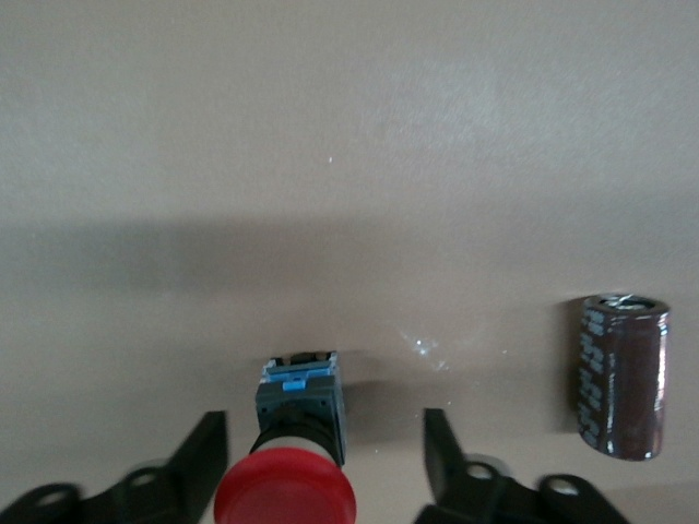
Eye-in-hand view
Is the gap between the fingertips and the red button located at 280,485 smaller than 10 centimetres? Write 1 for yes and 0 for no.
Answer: 1
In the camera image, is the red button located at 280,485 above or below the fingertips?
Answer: below
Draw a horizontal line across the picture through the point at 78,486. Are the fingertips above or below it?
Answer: above
